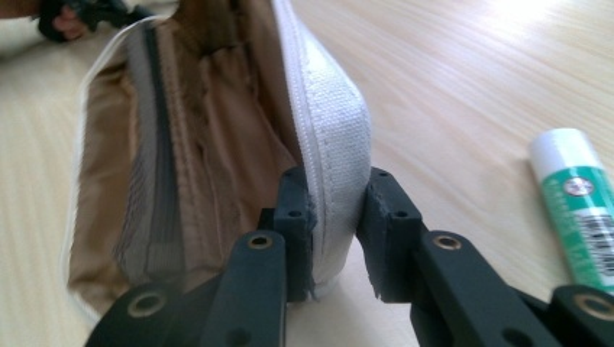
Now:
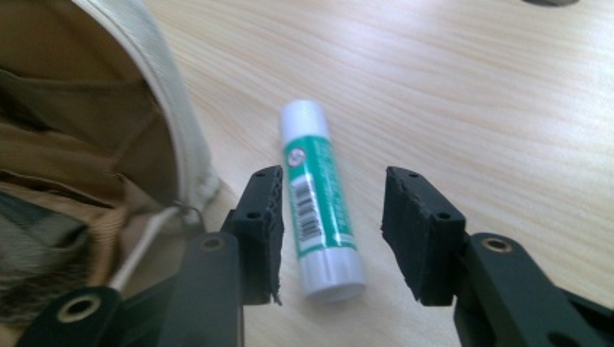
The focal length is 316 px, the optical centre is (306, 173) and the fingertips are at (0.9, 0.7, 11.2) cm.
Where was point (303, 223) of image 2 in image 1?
[604, 257]
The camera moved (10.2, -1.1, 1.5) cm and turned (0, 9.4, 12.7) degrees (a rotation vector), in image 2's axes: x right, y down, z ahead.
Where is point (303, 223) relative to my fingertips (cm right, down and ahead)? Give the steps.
Same point in image 1: (604, 257)
Lens distortion: small
Corrected for the turn = (604, 257) rotated by (0, -9.4, -12.7) degrees = (528, 193)
Disparity in x = 528 - 303 = 225 px
Pixels from centre = 528 - 306 = 222 px
Depth = (focal length * move right - pixels from centre * move ahead) / disparity = (316 * 10.2 - 222 * 1.5) / 225 = (3223.2 - 333) / 225 = 2890.2 / 225 = 12.8 cm
Right of the camera = (x - centre x) * depth / focal length = (303 - 306) * 12.8 / 316 = -0.1 cm
Down from the camera = (y - centre y) * depth / focal length = (223 - 173) * 12.8 / 316 = 2.0 cm
Offset = (right, down, depth) - fingertips = (-0.1, 2.0, 12.8) - (0.9, 0.7, 11.2) = (-1.0, 1.3, 1.6) cm
Would closing now pinch that exact spot? no
